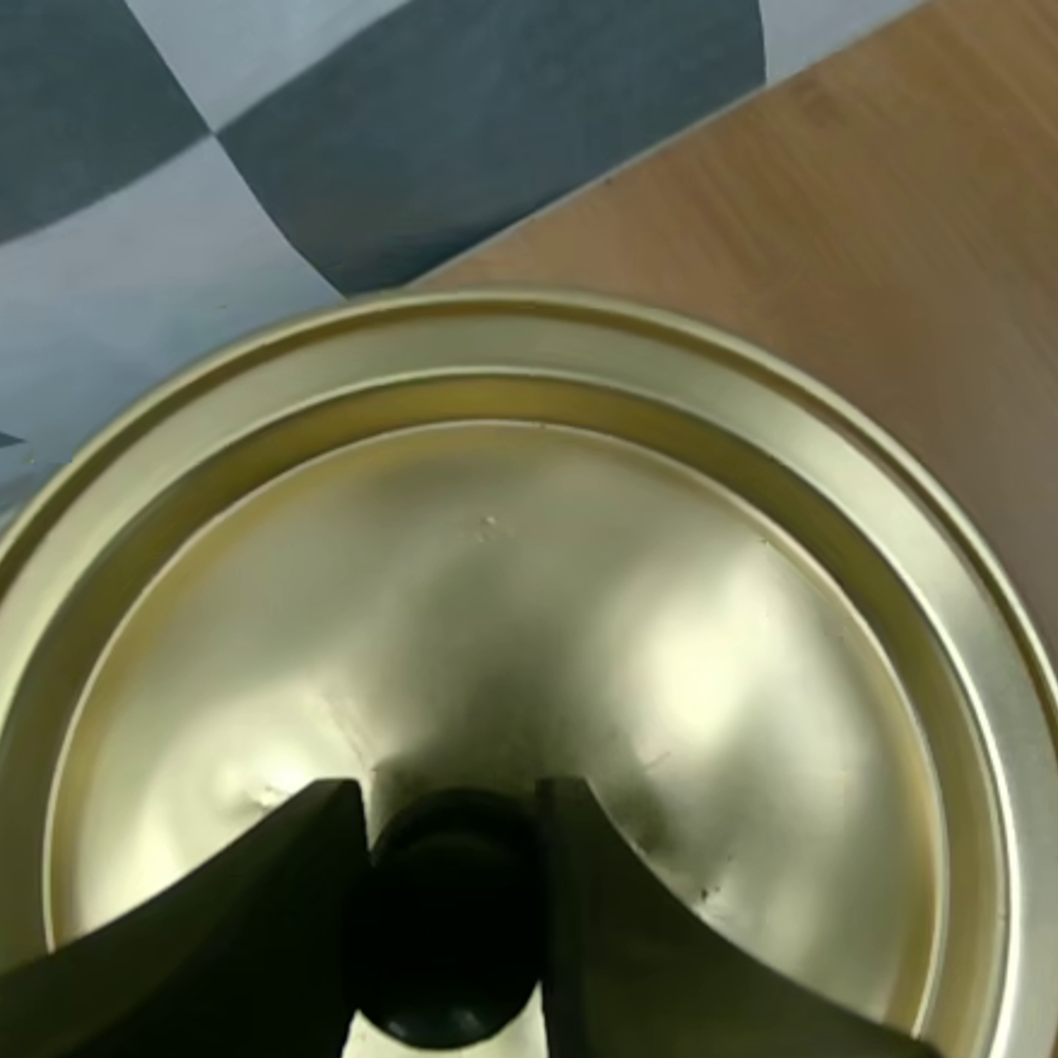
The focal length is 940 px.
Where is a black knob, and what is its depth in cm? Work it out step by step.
Pixel: (449, 929)
Opposite edges: (445, 791), (445, 1049)
Apparent size = 1049 - 791 = 258 px
Real size ≈ 3.1 cm
Distance from the camera = focal length * real size / apparent size = 940 * 3.1 / 258 = 11.3 cm
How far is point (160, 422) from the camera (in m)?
0.14
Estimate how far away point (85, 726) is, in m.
0.15
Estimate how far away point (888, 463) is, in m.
0.13
